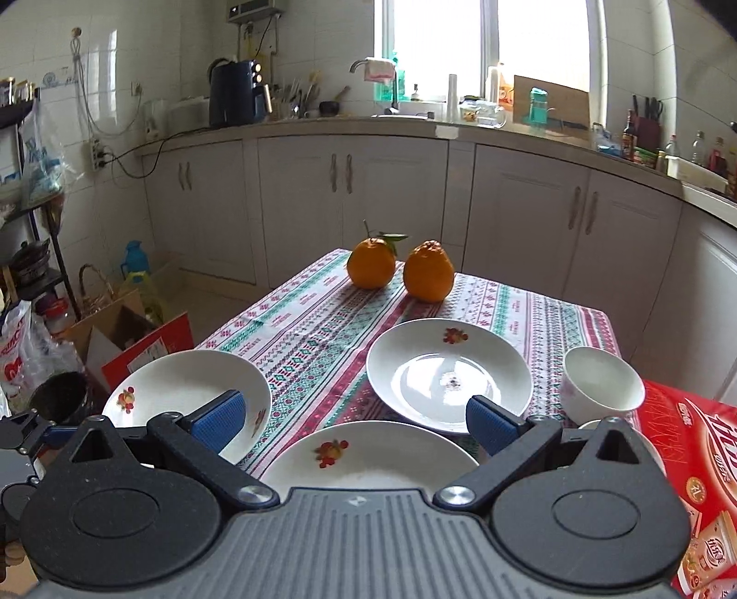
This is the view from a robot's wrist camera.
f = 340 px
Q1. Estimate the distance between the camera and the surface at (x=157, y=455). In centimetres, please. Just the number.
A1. 7.7

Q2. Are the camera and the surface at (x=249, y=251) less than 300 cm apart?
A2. yes

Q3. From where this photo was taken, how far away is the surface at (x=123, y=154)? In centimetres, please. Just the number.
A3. 133.2

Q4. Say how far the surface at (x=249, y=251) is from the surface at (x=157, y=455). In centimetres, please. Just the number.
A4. 151.5

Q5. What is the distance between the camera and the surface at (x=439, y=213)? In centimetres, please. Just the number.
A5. 108.8

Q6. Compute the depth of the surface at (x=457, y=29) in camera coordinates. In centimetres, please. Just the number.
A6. 114.9

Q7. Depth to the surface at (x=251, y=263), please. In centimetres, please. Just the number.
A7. 151.9

